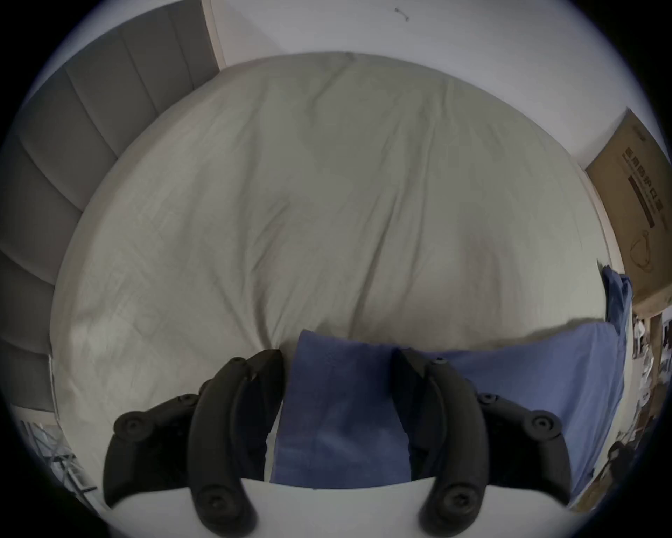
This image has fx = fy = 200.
[request] Let me know the depth of pixel (379, 354). (Unit: meters)
[reply] About 0.100 m
[request] Which is farther away in this picture, pixel (239, 347) or pixel (508, 248)?
[reply] Pixel (508, 248)
[request] Depth to pixel (237, 264), please. (Unit: meters)
[reply] About 0.108 m
